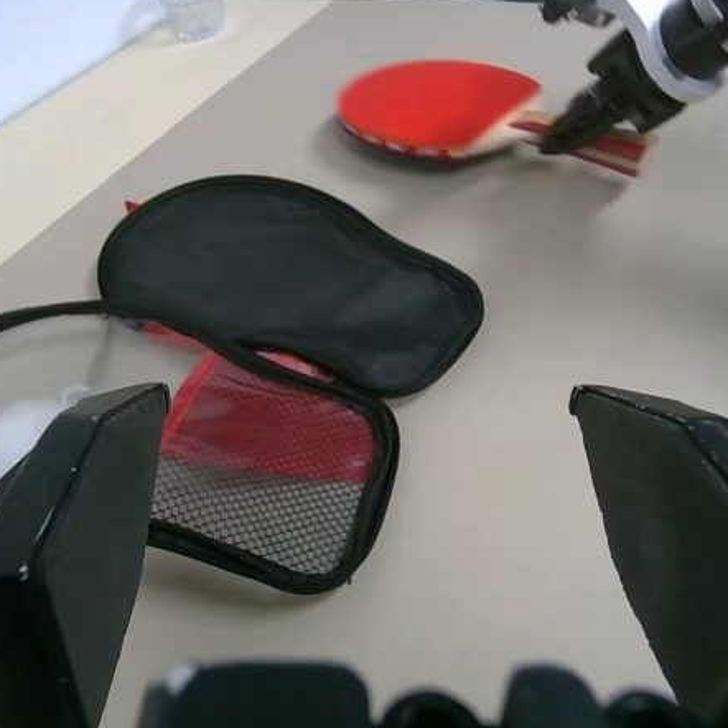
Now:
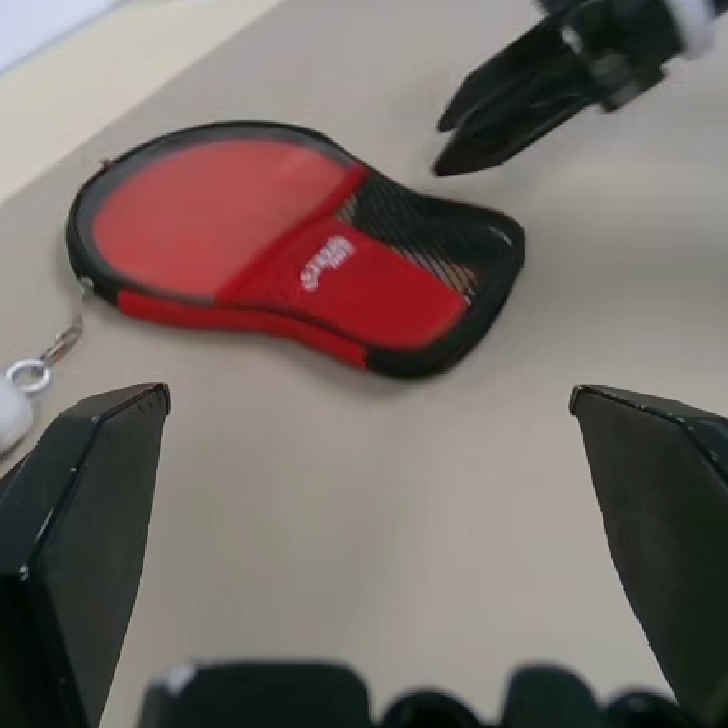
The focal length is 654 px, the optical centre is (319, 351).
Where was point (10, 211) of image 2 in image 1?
[44, 244]
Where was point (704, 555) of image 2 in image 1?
on the gripper
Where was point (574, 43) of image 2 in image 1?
moved
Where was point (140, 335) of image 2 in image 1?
[175, 353]
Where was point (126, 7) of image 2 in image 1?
[130, 51]
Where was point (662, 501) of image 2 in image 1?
on the gripper
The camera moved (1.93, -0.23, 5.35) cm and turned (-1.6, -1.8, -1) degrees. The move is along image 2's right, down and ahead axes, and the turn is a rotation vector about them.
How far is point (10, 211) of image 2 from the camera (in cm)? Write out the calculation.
In image 1: (44, 244)
Lens distortion: small
Corrected for the turn = (44, 244) rotated by (1.6, 1.8, 1) degrees = (69, 222)
Disparity in x = 69 - 10 = 59 px
Pixels from centre = 69 - 319 = -250 px
Depth = (focal length * move right - pixels from centre * move ahead) / disparity = (654 * 1.93 - (-250) * 5.35) / 59 = (1262.22 - (-1337.5)) / 59 = 2599.72 / 59 = 44.1 cm
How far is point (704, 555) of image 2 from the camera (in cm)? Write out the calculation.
In image 1: it moves with the camera, so can't triangulate
Depth: about 7.0 cm
